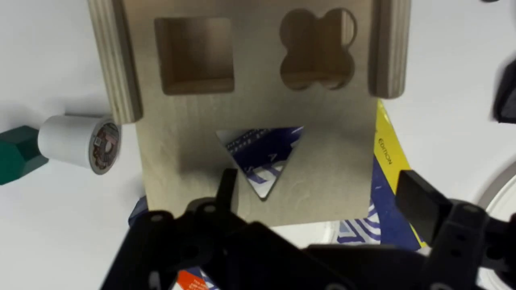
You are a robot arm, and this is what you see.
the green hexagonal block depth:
0.23 m
